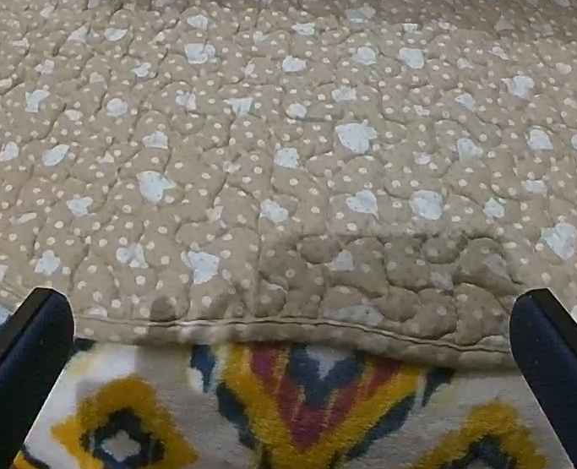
the depth at the spot at (160,324) (millimeters)? No need to be exact.
About 174 mm.

Does the camera see the spot at (231,437) at a greater distance than the spot at (98,8)?
nope

The spot at (255,381) or the spot at (527,153): which one is farther away from the camera?
Looks like the spot at (527,153).

What distance is there between the spot at (255,381) and the spot at (66,406) (millimeters)? No need to be exact.
Estimated: 70 mm.

The spot at (66,406) is how far from the camera (millimeters)? No need to be exact.
Close to 171 mm.

Find the depth of the spot at (436,360). (Unit: millimeters) No need to be exact.
The spot at (436,360) sits about 169 mm away.

